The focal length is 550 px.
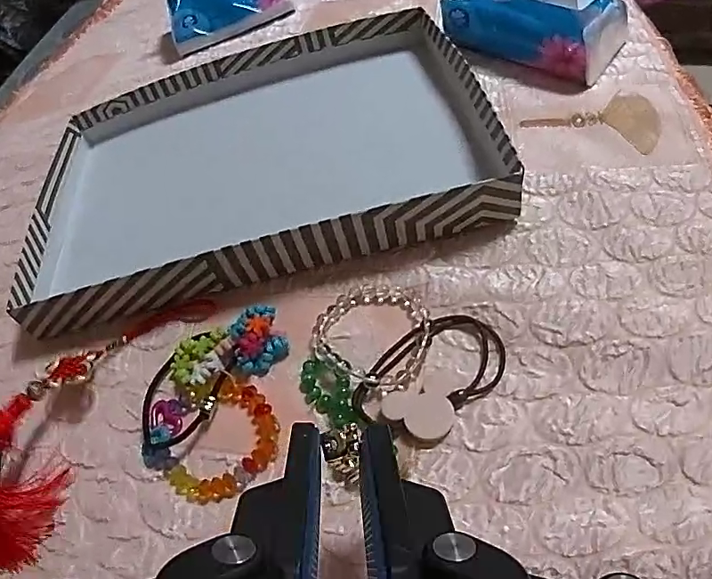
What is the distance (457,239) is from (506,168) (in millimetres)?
51

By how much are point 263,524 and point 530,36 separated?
0.400 meters

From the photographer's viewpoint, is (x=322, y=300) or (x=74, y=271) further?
(x=74, y=271)

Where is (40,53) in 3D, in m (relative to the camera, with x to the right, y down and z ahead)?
(-0.486, -0.374, 0.695)

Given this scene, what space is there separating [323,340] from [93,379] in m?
0.146

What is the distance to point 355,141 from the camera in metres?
0.381

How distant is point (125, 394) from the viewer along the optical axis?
0.967ft

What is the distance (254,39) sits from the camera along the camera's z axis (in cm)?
52.2

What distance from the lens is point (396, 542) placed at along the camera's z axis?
0.270ft

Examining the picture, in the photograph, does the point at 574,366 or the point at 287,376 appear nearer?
the point at 574,366

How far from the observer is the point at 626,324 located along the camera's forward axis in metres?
0.259

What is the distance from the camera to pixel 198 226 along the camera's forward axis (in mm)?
361

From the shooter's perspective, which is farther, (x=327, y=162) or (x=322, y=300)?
(x=327, y=162)

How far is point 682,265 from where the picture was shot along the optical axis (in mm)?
273

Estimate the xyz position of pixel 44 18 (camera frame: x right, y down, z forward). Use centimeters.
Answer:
(-59.9, -53.7, 85.2)

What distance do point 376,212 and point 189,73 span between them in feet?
0.841

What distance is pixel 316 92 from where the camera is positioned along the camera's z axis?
0.429 m

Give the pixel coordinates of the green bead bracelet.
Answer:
(323, 381)

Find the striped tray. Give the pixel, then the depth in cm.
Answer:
(287, 256), 30.6 cm
